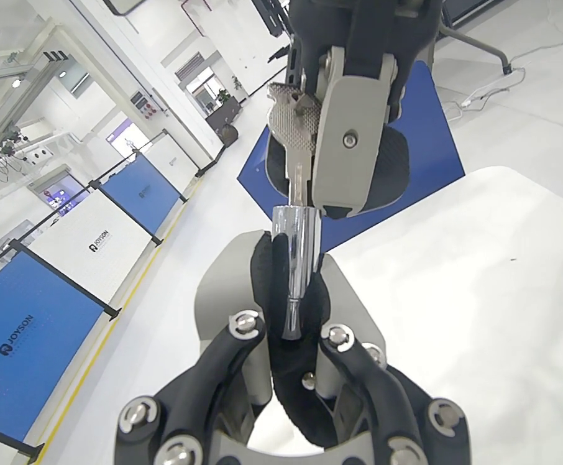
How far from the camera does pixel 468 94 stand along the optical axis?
213.6 cm

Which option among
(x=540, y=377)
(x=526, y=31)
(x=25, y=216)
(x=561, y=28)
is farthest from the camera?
(x=25, y=216)

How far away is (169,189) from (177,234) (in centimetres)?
139.1

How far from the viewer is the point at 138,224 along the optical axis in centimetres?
434.1

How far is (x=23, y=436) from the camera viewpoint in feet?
7.216

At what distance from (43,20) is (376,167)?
7.044 metres

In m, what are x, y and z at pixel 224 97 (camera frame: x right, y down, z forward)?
(-1.322, -3.095, 7.179)

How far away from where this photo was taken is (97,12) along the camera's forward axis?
458.6cm

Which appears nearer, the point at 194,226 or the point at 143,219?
the point at 194,226

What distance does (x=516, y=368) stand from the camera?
0.267m

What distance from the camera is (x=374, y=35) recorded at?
0.304 ft

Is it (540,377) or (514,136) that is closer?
(540,377)

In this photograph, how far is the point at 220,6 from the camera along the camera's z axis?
21.008ft

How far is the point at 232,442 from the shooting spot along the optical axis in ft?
0.196

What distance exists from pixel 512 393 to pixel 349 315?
286mm

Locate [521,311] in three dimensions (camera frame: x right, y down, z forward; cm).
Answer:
(27.1, 8.7, 30.7)

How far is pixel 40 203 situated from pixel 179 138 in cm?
272.7

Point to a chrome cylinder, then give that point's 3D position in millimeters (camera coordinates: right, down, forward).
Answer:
(297,258), at (6, 9, 109)

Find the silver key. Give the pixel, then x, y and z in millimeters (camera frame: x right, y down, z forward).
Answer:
(294, 127), at (5, -43, 127)
